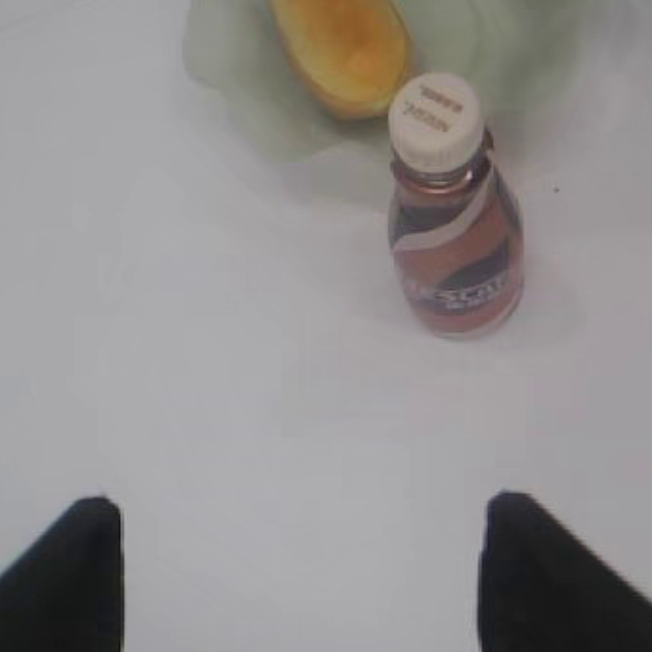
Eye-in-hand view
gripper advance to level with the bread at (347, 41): 38.1 centimeters
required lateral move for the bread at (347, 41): Right
